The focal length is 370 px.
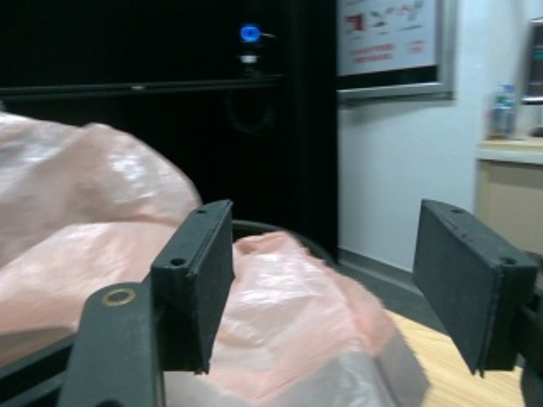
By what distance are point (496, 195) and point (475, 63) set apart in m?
0.527

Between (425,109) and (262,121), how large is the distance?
73.8 cm

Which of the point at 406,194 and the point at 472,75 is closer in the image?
the point at 472,75

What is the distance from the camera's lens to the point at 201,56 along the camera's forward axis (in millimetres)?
1501

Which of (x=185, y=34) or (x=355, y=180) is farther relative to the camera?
(x=355, y=180)

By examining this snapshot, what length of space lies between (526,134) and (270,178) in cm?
115.6

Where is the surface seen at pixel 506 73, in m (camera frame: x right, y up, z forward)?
(0.971, 0.536, 1.456)

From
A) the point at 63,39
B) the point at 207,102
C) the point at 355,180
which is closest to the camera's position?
the point at 63,39

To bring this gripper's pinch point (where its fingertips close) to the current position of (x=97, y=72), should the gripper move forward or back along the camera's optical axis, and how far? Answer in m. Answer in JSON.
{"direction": "forward", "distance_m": 1.172}

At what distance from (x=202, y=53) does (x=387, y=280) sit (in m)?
1.418

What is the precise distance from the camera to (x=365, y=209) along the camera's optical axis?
1.956 m

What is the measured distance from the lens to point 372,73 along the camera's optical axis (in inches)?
66.23

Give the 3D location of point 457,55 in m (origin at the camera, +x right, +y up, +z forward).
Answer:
(0.729, 0.582, 1.396)

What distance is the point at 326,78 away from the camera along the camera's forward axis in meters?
1.619

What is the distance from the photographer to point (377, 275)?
198.3 centimetres

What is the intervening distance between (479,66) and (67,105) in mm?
1482

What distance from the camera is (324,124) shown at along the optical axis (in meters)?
1.684

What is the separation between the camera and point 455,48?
139.4cm

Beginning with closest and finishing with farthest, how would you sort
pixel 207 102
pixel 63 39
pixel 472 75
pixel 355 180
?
pixel 63 39, pixel 472 75, pixel 207 102, pixel 355 180

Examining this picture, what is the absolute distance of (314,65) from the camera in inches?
64.13

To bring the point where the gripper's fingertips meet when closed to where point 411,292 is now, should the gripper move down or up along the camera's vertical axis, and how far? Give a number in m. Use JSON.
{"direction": "down", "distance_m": 0.433}

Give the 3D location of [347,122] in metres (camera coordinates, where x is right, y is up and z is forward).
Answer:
(0.394, 0.418, 1.893)

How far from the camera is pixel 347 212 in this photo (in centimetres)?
206.5

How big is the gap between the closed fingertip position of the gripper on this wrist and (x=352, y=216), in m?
1.981

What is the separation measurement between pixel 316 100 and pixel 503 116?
0.774m

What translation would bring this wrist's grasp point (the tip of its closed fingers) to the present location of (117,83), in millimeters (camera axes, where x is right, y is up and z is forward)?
(-541, 419, 1182)

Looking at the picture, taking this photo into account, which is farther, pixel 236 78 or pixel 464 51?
pixel 236 78
